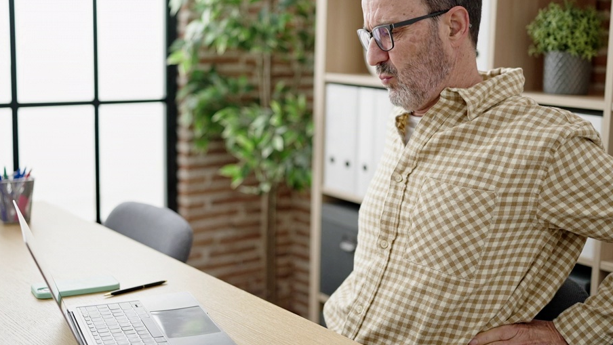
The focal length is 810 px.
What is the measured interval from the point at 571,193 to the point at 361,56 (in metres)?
1.66

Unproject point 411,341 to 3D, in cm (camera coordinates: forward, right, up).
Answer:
(168, 22, -35)

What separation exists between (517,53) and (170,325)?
59.5 inches

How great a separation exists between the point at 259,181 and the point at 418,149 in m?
2.24

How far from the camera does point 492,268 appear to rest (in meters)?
1.62

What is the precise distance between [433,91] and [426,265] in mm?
392

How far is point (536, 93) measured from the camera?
96.6 inches

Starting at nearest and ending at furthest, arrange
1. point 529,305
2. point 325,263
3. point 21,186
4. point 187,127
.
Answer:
point 529,305
point 21,186
point 325,263
point 187,127

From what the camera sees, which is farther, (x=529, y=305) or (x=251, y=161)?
(x=251, y=161)

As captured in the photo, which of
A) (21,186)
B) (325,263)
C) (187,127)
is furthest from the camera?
(187,127)

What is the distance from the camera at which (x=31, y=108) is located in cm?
339

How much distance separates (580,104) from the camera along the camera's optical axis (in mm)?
2263

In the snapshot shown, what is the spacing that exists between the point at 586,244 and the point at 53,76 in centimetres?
227

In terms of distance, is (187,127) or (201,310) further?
(187,127)

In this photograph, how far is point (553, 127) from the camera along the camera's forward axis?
159 centimetres

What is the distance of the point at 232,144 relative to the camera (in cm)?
354

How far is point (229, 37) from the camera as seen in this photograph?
11.0 ft

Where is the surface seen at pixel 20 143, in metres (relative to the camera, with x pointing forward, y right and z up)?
(3.38, -1.18, 0.12)

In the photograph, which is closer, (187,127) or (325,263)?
(325,263)

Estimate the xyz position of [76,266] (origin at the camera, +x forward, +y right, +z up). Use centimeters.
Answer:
(194, -54, -22)

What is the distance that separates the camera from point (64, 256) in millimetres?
2031

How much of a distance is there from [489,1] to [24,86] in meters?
1.95

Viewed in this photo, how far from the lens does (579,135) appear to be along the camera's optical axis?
1560 mm
